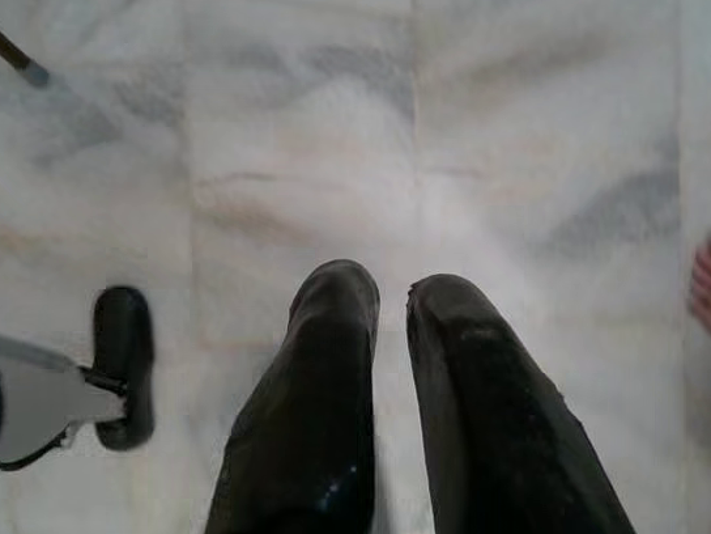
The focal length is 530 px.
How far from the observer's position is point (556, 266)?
0.654 meters

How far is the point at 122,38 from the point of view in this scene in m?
0.644

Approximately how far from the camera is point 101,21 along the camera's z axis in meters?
0.644

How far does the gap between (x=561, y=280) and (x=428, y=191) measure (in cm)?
20.0

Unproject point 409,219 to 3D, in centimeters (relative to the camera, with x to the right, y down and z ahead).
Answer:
(6.6, -5.9, 64.9)

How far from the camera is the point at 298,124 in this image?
64.6cm

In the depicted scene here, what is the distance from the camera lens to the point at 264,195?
64.7 centimetres

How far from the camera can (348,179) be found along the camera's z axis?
0.648 metres

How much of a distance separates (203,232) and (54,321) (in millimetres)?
216

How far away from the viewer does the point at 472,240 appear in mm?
651

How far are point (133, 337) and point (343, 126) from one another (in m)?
0.356

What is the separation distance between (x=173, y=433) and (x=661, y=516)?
62.2cm

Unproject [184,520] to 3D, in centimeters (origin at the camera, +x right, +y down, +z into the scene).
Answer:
(-21.2, 31.4, 65.3)

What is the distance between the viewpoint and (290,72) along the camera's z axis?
25.41 inches

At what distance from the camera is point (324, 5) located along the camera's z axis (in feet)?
2.114

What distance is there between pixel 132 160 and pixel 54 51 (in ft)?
0.544

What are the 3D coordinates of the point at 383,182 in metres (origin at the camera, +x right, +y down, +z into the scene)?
(0.034, -0.104, 0.648)

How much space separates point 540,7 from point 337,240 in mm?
384
